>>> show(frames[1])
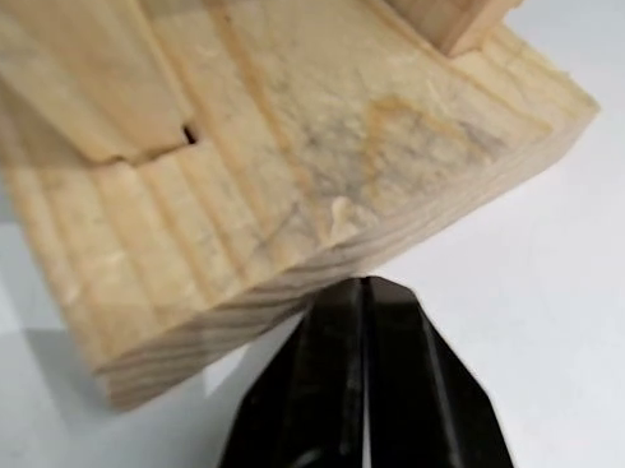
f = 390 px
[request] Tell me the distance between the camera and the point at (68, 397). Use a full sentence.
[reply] The picture puts the point at (68, 397) at a depth of 8.7 cm.
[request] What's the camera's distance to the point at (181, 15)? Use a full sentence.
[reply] In camera coordinates, the point at (181, 15) has a depth of 12.1 cm.
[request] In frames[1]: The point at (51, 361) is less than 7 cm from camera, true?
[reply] no
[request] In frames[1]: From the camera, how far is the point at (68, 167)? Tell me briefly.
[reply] The depth at the point at (68, 167) is 8.9 cm.
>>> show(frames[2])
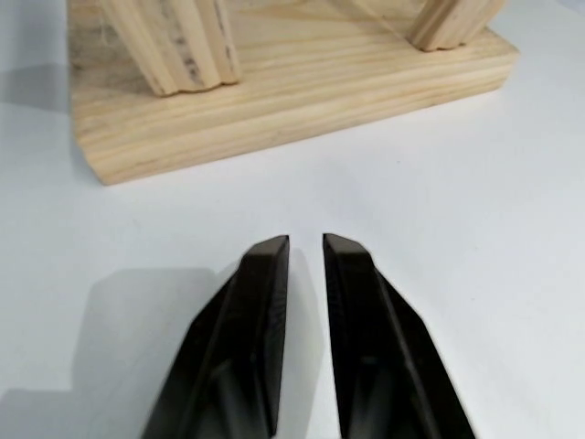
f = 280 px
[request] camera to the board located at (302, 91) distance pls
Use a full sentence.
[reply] Along the camera's viewing axis, the board located at (302, 91) is 14.4 cm out.
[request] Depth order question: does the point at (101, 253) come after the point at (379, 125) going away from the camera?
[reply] no
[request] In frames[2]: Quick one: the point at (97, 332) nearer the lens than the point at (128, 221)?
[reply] yes
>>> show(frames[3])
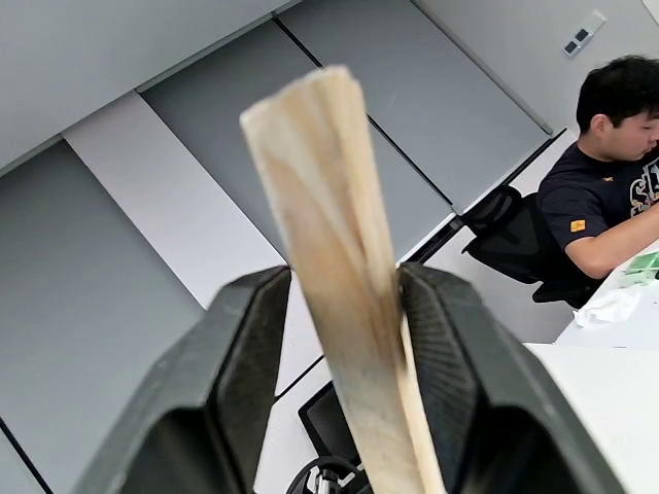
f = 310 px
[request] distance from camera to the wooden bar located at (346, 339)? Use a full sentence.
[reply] In camera coordinates, the wooden bar located at (346, 339) has a depth of 9.3 cm.
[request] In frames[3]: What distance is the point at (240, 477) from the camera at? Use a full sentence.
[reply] The point at (240, 477) lies at roughly 6.2 cm from the camera.
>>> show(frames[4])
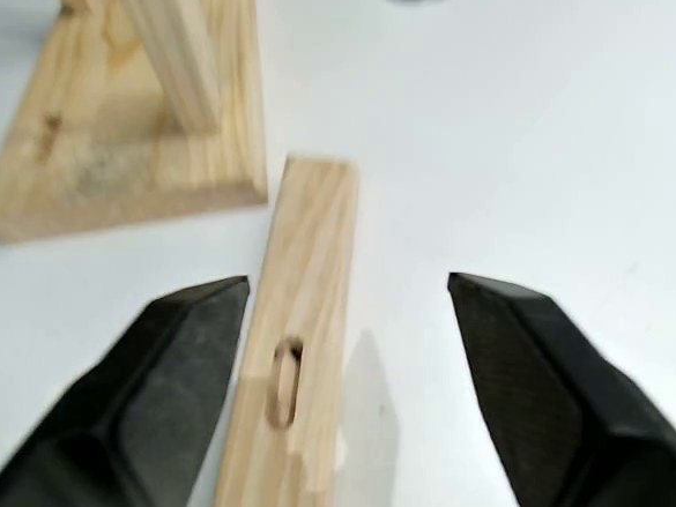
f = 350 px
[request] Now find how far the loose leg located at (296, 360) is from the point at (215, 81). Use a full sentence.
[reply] The actual distance between the point at (215, 81) and the loose leg located at (296, 360) is close to 14.5 cm.
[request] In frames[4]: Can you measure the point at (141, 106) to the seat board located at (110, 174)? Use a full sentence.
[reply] The straight-line distance between the point at (141, 106) and the seat board located at (110, 174) is 4.6 cm.
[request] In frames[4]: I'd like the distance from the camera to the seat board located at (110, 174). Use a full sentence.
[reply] The seat board located at (110, 174) is at a depth of 17.3 cm.
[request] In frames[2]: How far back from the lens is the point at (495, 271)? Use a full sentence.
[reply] The range from the camera to the point at (495, 271) is 12.5 cm.
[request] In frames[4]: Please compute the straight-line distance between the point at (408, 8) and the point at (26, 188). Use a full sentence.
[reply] The distance separating the point at (408, 8) and the point at (26, 188) is roughly 25.1 cm.
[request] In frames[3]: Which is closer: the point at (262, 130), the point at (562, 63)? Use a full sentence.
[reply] Between the point at (262, 130) and the point at (562, 63), the one that comes first in depth is the point at (262, 130).
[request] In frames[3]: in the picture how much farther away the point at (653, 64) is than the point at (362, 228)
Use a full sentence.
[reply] With the point at (362, 228) set to zero depth, the point at (653, 64) sits at 67.8 cm.
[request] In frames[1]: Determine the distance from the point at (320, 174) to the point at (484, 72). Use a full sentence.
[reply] In the real scene, the point at (320, 174) and the point at (484, 72) are separated by 7.3 cm, point to point.
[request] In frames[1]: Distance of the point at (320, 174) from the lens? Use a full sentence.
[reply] From the lens, the point at (320, 174) is about 9.4 cm away.
